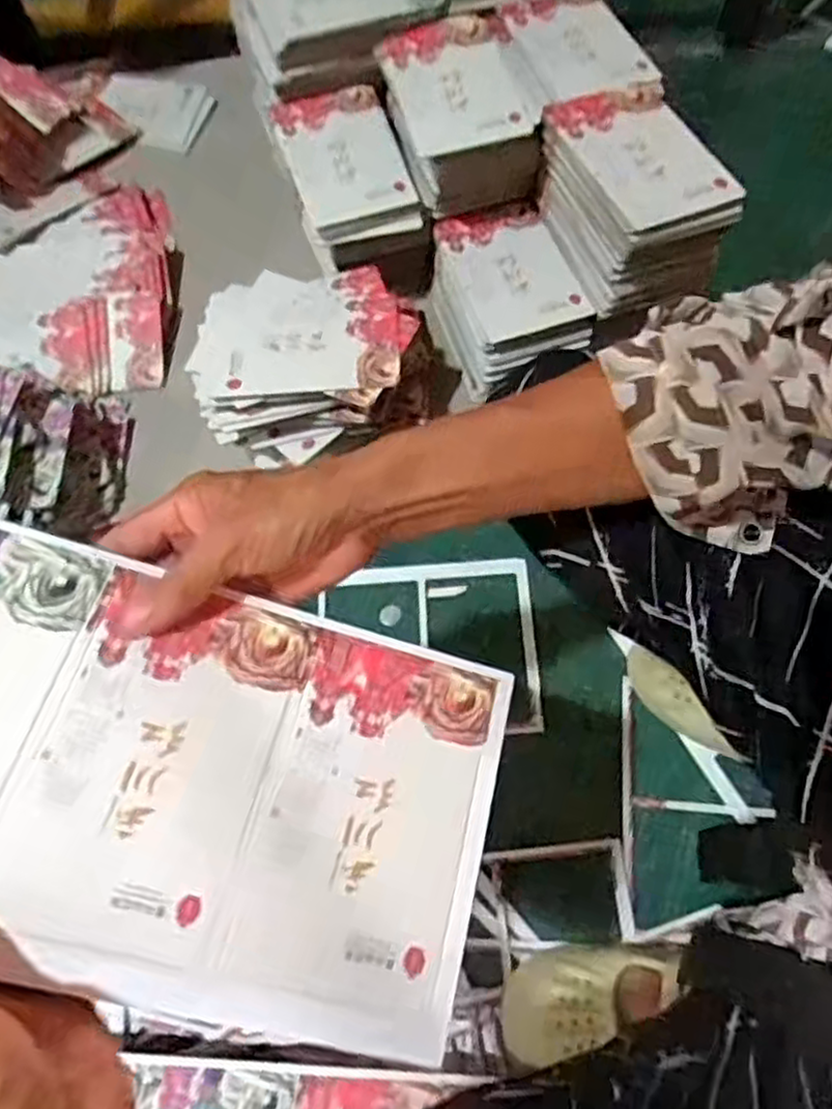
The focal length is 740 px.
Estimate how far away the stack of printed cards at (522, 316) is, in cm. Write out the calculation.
Endpoints: (445, 220), (522, 366)
Actual span ≈ 13.9 cm
Span in the image = √((522 − 445)² + (366 − 220)²) = 165 px
Distance from the camera = focal length × actual span / span in the image = 740 × 13.9 / 165 = 62.3 cm
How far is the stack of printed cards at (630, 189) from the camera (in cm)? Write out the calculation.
Endpoints: (644, 88), (644, 310)
Actual span ≈ 17.0 cm
Span in the image = 310 − 88 = 222 px
Distance from the camera = focal length × actual span / span in the image = 740 × 17.0 / 222 = 56.7 cm
